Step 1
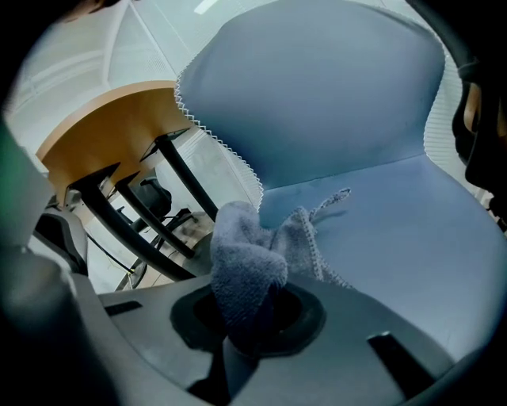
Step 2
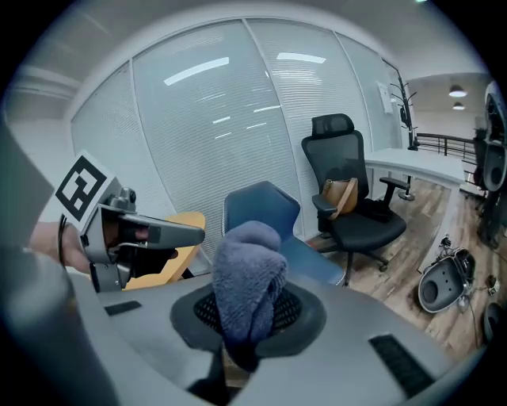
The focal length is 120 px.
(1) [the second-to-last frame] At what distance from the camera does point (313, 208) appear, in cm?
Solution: 14.8 cm.
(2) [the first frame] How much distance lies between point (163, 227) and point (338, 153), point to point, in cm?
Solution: 100.9 cm.
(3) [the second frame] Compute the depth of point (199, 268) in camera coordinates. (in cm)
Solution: 113.7 cm.
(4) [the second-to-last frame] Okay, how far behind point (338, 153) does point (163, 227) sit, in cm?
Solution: 58.2 cm.
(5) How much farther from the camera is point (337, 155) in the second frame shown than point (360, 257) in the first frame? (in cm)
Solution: 65.9 cm.
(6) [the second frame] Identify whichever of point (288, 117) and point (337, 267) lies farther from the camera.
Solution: Point (288, 117).
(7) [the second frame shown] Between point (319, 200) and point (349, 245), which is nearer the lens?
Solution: Point (349, 245).
